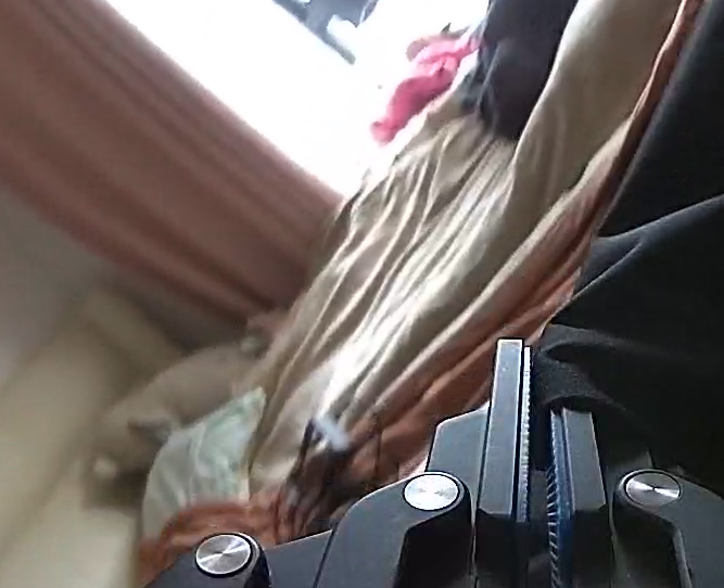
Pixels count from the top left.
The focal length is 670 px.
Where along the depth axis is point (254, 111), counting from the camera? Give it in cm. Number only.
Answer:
153.3
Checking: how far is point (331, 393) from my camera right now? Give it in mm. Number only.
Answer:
1089
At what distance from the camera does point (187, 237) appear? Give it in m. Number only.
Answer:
1.678
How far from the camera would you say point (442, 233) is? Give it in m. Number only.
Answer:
1.097
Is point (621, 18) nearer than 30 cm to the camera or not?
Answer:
No.
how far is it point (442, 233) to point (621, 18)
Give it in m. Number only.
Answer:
0.470
